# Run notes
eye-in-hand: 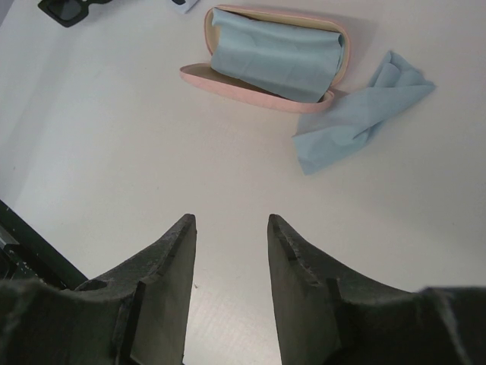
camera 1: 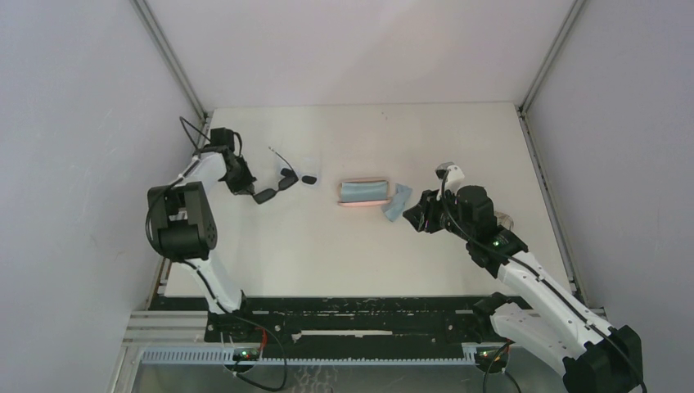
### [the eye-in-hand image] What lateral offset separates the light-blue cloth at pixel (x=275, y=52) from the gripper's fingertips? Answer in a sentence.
I need to move sideways to line up with the light-blue cloth at pixel (x=275, y=52), and the move is 1.7 in to the right.

